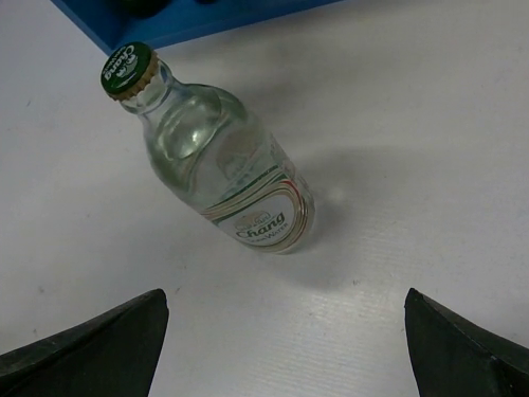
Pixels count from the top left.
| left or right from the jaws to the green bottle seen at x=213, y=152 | Left. |
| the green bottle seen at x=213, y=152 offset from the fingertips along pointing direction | 7.4 cm. |
